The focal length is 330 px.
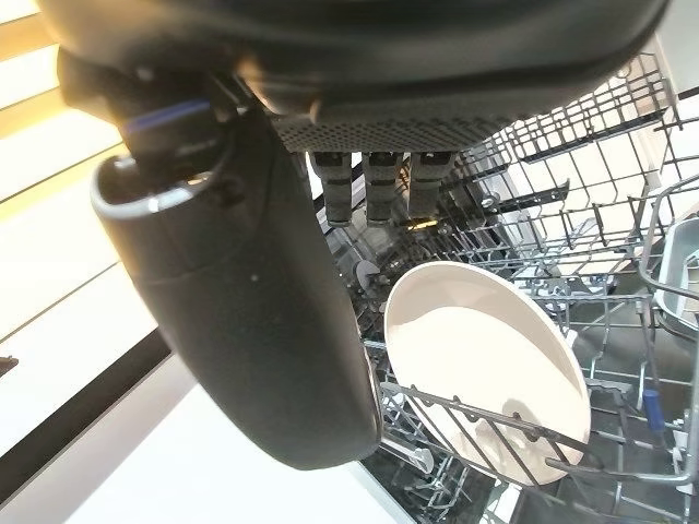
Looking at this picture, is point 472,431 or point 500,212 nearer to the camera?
point 472,431

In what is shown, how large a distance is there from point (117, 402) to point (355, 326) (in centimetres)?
25.0

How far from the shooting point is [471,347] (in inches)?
12.46

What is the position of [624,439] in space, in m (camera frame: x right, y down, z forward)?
(0.193, 0.116, 0.225)

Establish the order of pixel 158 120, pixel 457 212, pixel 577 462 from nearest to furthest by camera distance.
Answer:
pixel 158 120
pixel 577 462
pixel 457 212

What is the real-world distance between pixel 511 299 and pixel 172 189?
0.876 ft

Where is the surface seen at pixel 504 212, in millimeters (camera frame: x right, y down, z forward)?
(286, -109, 594)

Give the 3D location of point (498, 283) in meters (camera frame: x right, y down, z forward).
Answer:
(0.122, 0.009, 0.261)

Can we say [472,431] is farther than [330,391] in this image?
Yes

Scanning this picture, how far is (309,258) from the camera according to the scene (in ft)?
0.22

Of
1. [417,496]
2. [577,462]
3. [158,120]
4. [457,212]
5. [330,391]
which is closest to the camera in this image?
[158,120]

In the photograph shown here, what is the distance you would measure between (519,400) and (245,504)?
0.26 m

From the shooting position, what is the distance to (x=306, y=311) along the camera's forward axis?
6.8cm

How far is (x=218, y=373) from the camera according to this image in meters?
0.07

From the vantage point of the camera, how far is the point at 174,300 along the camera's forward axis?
61 millimetres

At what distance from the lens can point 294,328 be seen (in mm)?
67

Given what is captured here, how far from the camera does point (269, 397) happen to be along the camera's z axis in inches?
2.91

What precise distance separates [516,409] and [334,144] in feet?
0.95

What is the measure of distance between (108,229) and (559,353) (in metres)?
0.28

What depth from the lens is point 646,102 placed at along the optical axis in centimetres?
41.8

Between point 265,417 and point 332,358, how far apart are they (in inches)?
0.88

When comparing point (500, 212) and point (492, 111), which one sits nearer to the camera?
point (492, 111)

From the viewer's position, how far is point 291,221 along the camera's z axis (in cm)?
6.2
